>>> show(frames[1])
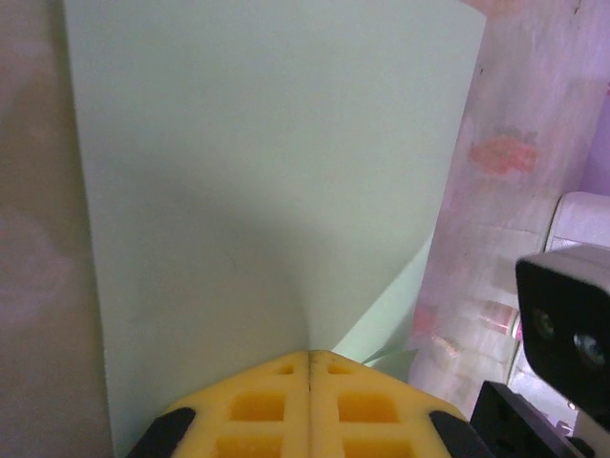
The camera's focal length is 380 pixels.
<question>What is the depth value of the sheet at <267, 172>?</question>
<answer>70 mm</answer>
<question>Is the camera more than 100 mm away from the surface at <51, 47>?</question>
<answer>no</answer>
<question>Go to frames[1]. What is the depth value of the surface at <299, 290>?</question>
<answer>86 mm</answer>
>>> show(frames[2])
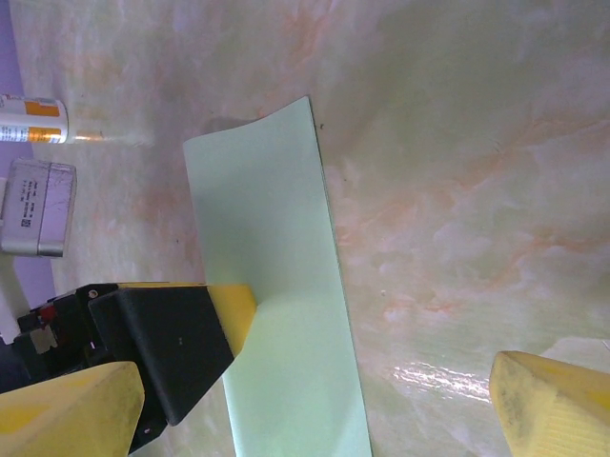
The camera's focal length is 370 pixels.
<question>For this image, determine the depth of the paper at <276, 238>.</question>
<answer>201 mm</answer>
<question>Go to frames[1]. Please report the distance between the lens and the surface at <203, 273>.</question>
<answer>65 mm</answer>
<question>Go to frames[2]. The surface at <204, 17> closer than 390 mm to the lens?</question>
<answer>yes</answer>
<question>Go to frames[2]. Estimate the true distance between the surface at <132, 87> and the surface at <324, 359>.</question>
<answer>263 mm</answer>
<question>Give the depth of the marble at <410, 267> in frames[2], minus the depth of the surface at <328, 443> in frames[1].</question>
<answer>93 mm</answer>
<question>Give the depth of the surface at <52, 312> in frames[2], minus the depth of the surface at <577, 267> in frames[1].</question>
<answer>55 mm</answer>
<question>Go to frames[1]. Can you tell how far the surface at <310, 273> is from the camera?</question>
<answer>87 mm</answer>
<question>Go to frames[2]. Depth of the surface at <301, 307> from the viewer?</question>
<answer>195 mm</answer>
